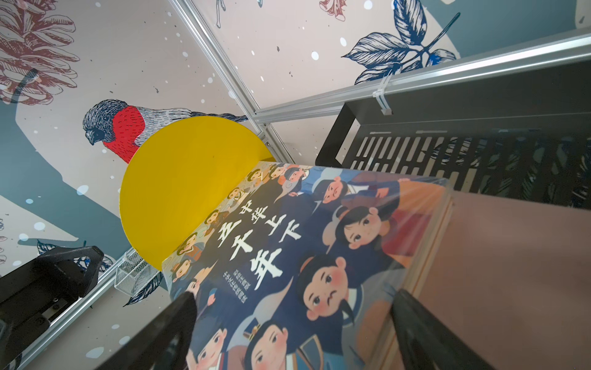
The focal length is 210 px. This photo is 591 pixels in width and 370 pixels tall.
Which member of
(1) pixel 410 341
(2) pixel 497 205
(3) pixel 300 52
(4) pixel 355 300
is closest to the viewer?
(1) pixel 410 341

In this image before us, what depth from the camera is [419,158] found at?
10.68 inches

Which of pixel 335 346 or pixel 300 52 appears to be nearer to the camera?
pixel 335 346

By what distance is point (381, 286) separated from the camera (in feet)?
0.34

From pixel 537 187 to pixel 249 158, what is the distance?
0.30 m

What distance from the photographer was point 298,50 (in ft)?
1.37

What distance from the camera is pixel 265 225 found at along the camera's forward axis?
187mm

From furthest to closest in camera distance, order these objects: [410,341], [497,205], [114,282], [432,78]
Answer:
[114,282] → [432,78] → [497,205] → [410,341]

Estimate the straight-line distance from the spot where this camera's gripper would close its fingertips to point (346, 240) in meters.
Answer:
0.05

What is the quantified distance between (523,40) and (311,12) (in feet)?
0.91

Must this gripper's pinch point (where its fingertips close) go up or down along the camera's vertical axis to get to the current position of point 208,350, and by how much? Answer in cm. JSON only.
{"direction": "down", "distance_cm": 4.8}

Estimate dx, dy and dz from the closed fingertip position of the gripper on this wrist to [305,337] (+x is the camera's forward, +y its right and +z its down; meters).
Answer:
(0.010, 0.006, 0.023)

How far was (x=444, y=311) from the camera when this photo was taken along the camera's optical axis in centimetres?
10.6

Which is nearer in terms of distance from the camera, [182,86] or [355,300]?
[355,300]

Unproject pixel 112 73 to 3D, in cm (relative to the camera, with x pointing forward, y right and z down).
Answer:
(49.4, -43.2, -24.1)

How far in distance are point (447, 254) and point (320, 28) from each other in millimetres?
372

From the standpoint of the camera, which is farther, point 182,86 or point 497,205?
point 182,86

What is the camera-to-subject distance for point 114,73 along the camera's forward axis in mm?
495

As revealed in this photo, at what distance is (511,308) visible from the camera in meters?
0.10

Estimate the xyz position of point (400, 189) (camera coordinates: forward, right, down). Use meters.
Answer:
(0.137, 0.070, 0.005)

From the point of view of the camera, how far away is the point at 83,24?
456 millimetres

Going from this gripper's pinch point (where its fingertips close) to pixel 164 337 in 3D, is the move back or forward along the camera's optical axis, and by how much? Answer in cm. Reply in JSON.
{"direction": "back", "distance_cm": 2.2}

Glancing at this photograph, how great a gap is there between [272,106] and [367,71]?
283 millimetres

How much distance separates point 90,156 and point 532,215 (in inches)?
28.69

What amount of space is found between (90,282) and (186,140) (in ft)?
0.65

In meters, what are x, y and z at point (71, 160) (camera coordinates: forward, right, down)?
(0.478, -0.513, -0.045)

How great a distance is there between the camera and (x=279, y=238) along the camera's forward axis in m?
0.17
